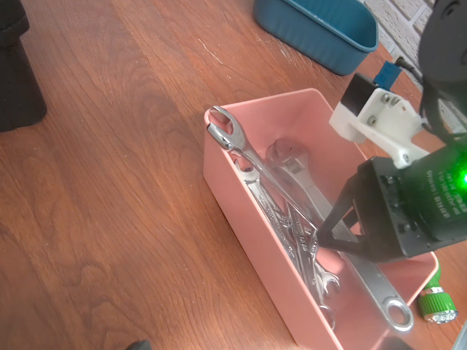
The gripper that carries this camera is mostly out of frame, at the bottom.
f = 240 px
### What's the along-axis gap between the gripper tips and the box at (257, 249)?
128 millimetres.

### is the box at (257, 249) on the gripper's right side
Nope.

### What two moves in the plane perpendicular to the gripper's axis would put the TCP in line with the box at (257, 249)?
Left by 12 millimetres and down by 53 millimetres.

